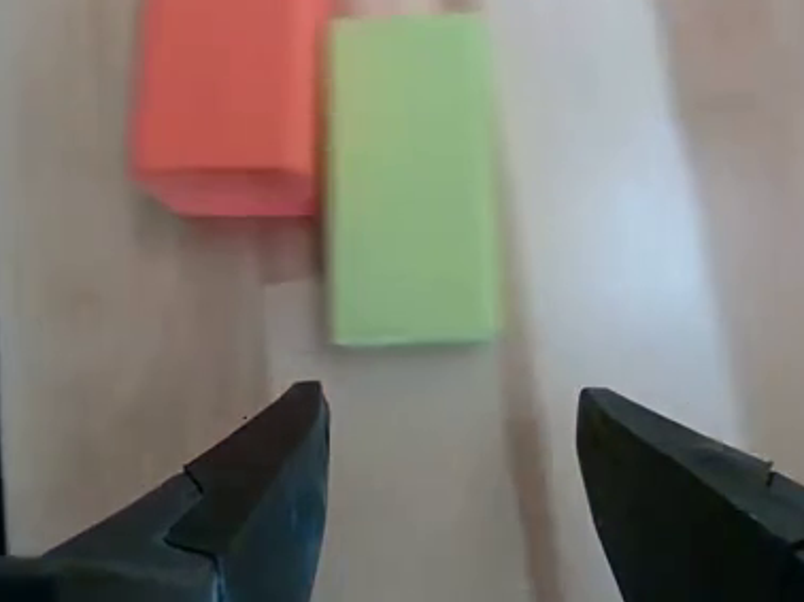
Input: Wiping the photo from its right edge toward its left edge, which gets reached sooner, the orange block at column 230, row 58 or the green block at column 409, row 179?
Output: the green block
Input: If the green block at column 409, row 179 started tipping sideways toward the orange block at column 230, row 58, which side of the green block at column 409, row 179, right or left as the camera sees it, would need a brace?
Output: left
